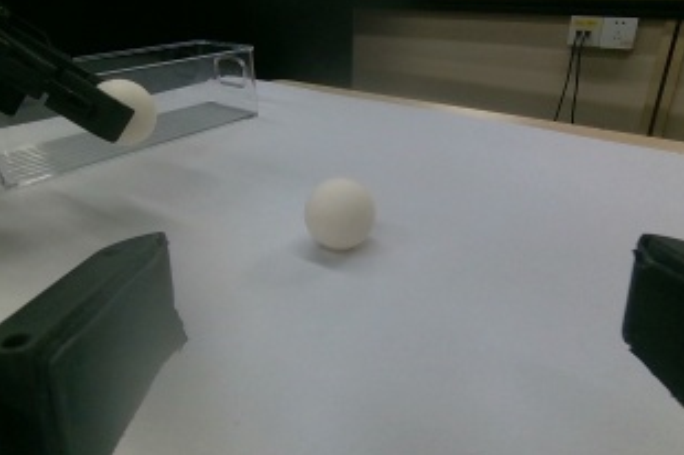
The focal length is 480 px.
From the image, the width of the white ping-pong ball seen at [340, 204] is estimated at 37 millimeters.
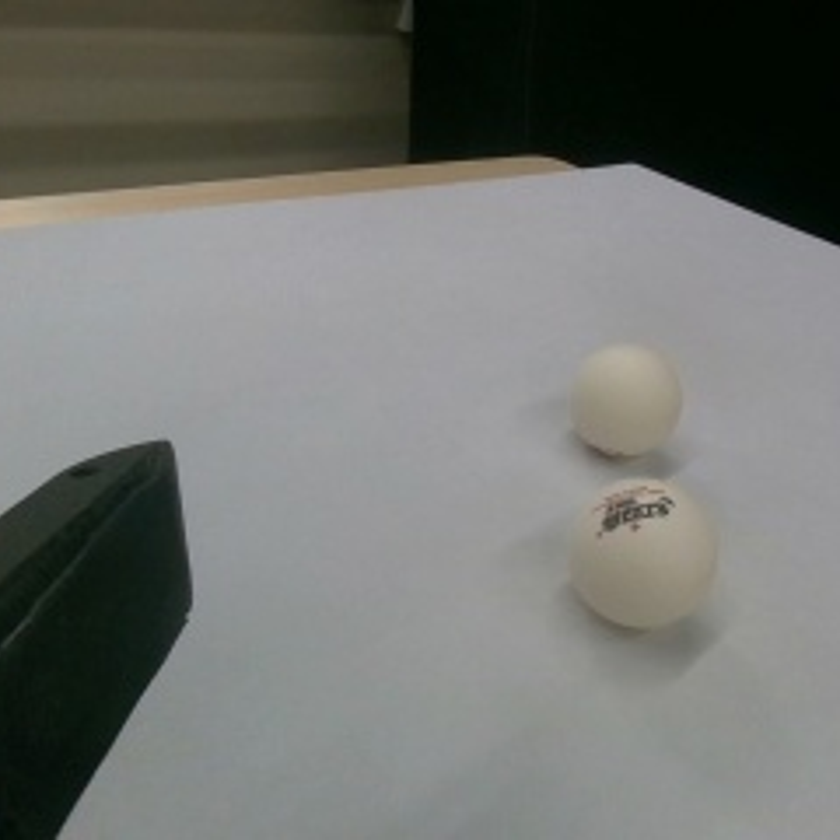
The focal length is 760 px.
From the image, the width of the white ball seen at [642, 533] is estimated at 37 millimeters.
